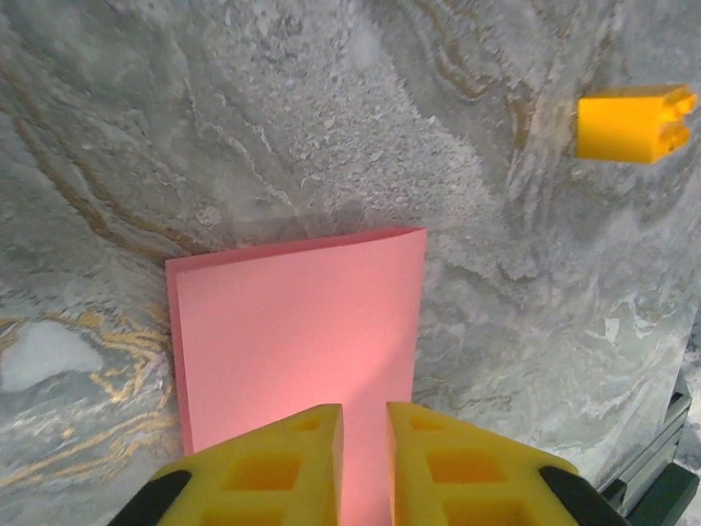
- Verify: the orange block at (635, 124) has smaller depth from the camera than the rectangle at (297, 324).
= nope
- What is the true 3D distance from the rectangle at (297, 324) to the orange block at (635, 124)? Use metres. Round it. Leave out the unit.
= 0.19
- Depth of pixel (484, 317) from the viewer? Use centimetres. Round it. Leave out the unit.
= 22
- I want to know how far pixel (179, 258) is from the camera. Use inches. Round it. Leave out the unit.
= 5
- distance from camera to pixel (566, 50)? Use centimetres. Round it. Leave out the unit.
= 20
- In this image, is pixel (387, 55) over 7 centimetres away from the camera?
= yep
